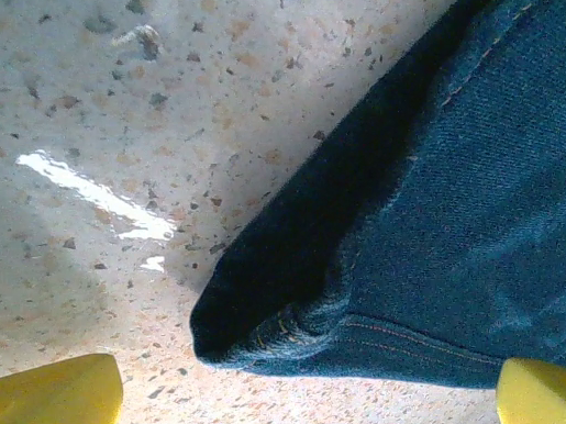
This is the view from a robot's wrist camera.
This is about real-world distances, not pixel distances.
Query: How far does pixel [217, 24] sit from pixel [11, 395]? Answer in a sentence.
Result: The actual distance between pixel [11, 395] and pixel [217, 24] is close to 7.1 cm.
Query: Compare pixel [558, 177] with pixel [11, 395]: which one is closer to the camera? Answer in a sentence.
Result: Between pixel [558, 177] and pixel [11, 395], the one more in the foreground is pixel [11, 395].
Query: How far would I have to move to get from pixel [558, 177] to pixel [387, 201] in a straight line? Answer in a sentence.
Result: The real-world distance between pixel [558, 177] and pixel [387, 201] is approximately 9.0 cm.
Query: Please tell me the depth of pixel [269, 349] as seen from the camera. Tell me briefly.
Result: The camera is separated from pixel [269, 349] by 9.1 cm.
